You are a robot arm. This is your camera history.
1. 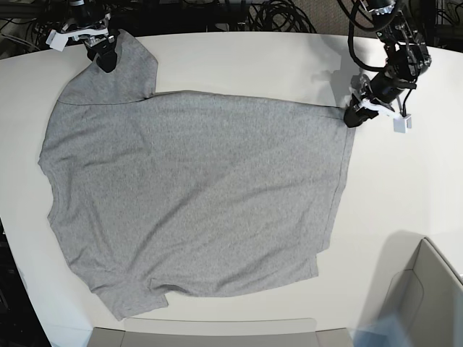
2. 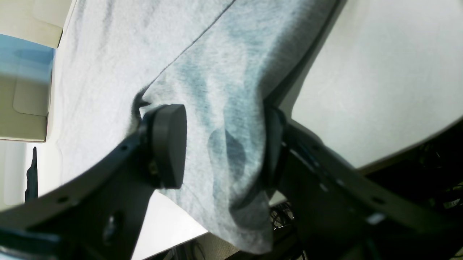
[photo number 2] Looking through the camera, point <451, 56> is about 8cm away.
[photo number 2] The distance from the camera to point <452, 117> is 8cm.
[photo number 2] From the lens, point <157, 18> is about 22cm away.
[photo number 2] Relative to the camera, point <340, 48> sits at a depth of 11cm.
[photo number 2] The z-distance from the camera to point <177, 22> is 20cm.
